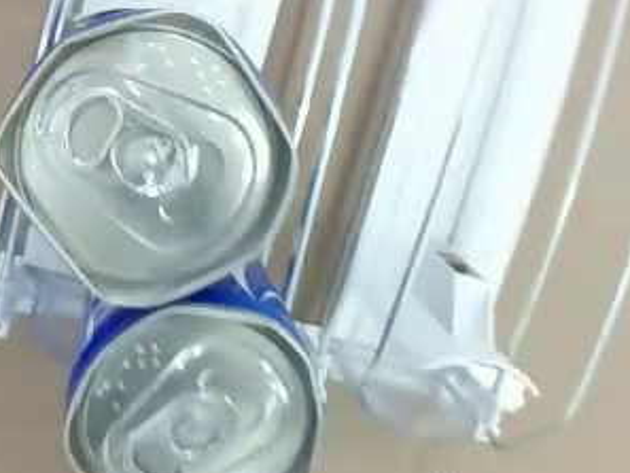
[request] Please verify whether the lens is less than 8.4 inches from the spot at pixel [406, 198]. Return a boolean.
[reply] false
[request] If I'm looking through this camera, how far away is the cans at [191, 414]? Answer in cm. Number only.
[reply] 14.4
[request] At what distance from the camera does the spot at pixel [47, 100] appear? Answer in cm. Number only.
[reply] 12.5
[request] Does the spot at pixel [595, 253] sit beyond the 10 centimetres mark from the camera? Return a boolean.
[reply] true
